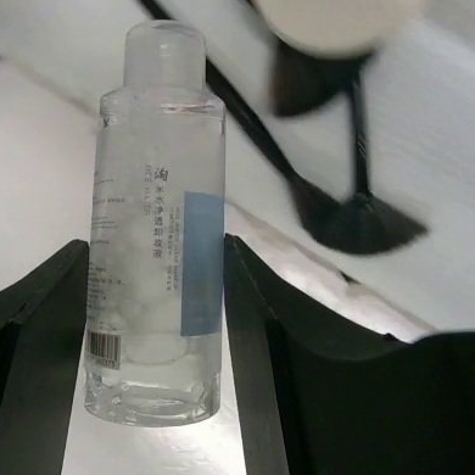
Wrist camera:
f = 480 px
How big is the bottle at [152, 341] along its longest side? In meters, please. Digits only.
0.107

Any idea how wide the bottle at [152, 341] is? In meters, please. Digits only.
0.036

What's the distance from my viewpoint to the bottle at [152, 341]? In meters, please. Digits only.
0.121

